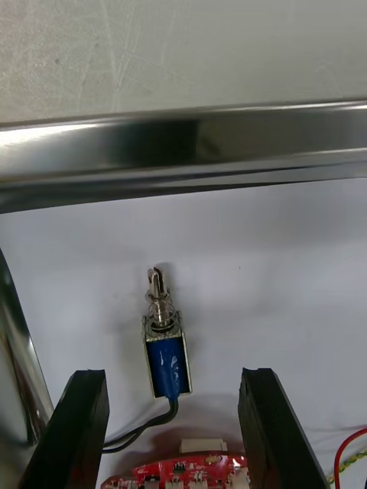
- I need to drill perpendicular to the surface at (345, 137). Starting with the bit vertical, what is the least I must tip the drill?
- 7 degrees
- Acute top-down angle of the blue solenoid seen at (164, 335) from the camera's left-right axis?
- 84 degrees
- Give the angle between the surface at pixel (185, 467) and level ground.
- 9 degrees
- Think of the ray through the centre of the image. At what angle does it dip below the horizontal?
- 68 degrees
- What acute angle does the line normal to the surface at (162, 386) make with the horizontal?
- 78 degrees
